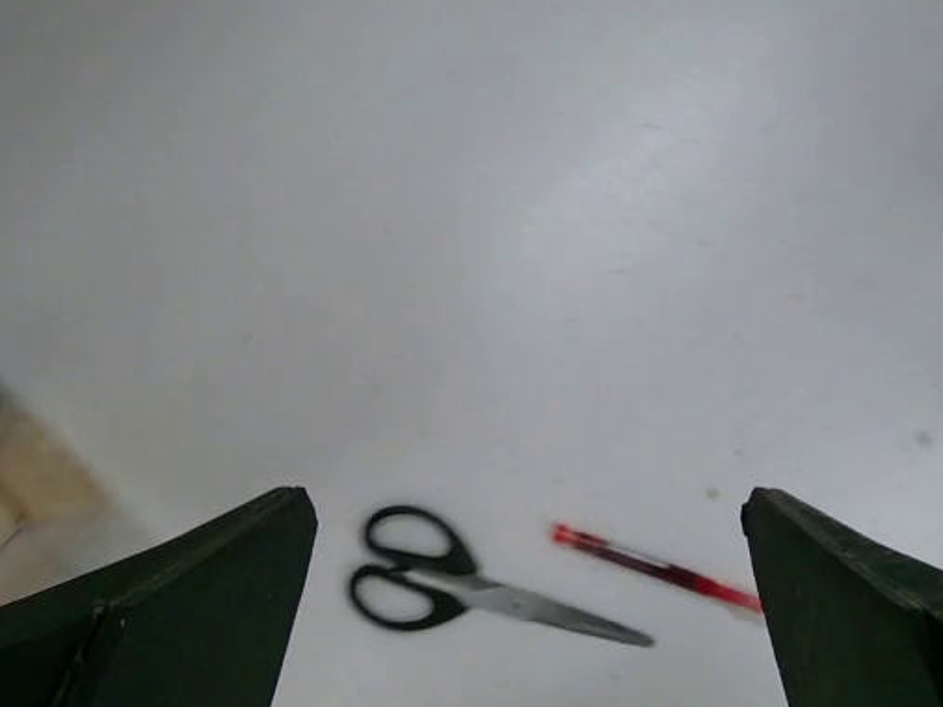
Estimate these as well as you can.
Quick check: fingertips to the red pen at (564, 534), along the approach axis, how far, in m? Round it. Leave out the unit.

0.11

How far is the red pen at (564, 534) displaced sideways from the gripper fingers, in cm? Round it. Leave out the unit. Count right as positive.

+1

